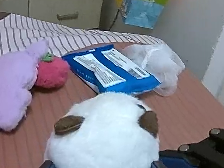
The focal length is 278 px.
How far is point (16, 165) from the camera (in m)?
0.251
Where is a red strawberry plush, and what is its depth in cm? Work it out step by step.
Position in the image: (53, 73)
Edge pixels: (46, 89), (58, 56)
Apparent size = √((58 − 46)² + (89 − 56)²) = 35 px
Actual size ≈ 4.2 cm
Distance = focal length × actual size ÷ apparent size = 278 × 4.2 ÷ 35 = 33.4 cm
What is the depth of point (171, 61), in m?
0.358
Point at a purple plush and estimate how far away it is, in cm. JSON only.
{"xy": [9, 88], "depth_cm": 27.9}
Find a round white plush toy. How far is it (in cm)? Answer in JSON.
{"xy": [105, 150], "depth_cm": 14.5}
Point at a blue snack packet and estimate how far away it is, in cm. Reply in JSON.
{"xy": [110, 71], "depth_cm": 35.2}
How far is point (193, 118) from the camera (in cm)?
35.3
